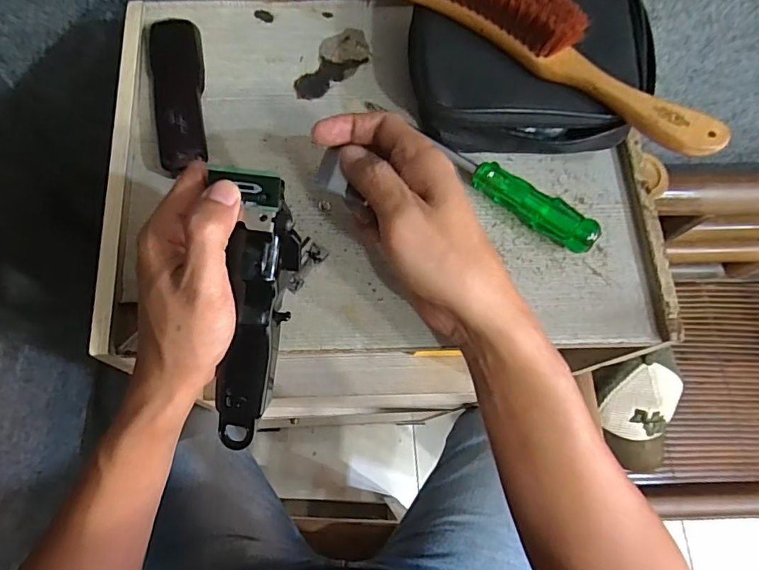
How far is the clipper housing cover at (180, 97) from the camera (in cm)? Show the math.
Edges: (163, 19), (180, 173)
Physical size ≈ 12.0 cm
Apparent size = √((180 − 163)² + (173 − 19)²) = 155 px
Focal length ≈ 500 px
Depth = focal length × physical size / apparent size = 500 × 12.0 / 155 = 38.7 cm
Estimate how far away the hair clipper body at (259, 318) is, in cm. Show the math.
Edges: (235, 169), (244, 449)
Physical size ≈ 17.2 cm
Apparent size = √((244 − 235)² + (449 − 169)²) = 280 px
Depth = focal length × physical size / apparent size = 500 × 17.2 / 280 = 30.7 cm
